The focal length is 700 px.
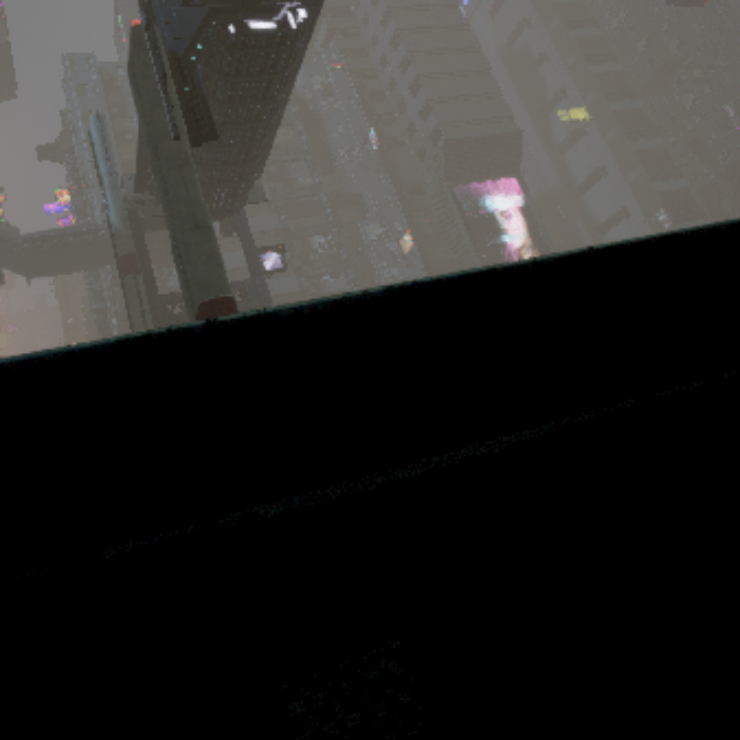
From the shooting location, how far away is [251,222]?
5875cm

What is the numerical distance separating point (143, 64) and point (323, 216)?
51.8m

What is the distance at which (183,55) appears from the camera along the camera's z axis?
58.0ft

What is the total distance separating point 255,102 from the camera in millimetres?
22779

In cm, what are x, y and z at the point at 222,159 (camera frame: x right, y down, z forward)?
(-570, -817, 2563)

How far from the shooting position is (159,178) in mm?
17297

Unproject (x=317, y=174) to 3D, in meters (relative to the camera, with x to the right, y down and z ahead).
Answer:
(-5.10, -18.50, 63.46)

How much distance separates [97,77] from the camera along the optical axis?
195 ft

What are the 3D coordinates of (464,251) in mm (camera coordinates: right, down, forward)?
(8791, -11930, 68473)

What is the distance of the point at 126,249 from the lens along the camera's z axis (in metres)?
31.1

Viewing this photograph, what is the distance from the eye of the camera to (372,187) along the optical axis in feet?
222

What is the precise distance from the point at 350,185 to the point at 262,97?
44.8 metres

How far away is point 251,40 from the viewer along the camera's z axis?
65.2 feet

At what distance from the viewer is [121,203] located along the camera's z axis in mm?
31778

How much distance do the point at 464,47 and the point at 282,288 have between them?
35.1 metres

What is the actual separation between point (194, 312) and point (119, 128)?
172ft
